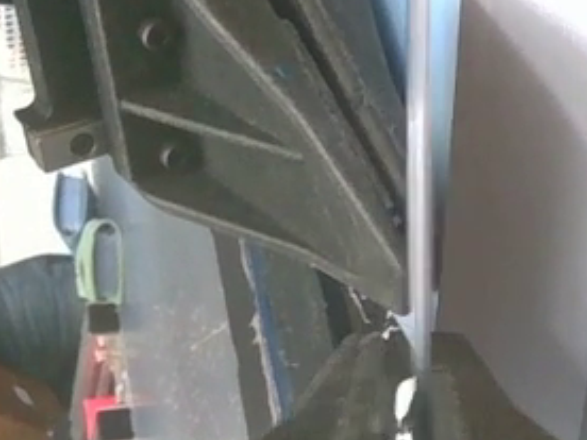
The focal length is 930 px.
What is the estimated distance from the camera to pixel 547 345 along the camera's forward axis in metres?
0.159

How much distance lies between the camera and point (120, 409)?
0.869m

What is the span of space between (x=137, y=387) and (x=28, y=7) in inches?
24.48

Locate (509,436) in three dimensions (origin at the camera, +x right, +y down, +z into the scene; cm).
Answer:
(2.2, 2.2, 9.3)

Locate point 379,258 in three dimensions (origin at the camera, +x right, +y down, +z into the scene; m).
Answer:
(0.017, 0.007, 0.176)

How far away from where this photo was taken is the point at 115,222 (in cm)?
88.5

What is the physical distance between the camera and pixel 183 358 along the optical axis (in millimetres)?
604

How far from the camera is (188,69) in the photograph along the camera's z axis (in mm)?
207

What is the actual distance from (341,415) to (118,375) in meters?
0.836

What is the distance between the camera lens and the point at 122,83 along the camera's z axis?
20.4 cm

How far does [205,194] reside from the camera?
0.213 meters

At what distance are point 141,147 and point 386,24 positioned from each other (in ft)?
0.205

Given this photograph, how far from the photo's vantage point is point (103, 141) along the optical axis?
0.731 feet

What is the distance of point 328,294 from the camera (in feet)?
1.155

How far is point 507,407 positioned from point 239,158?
114mm

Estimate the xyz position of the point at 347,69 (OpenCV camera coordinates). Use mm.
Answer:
(11, -30, 182)
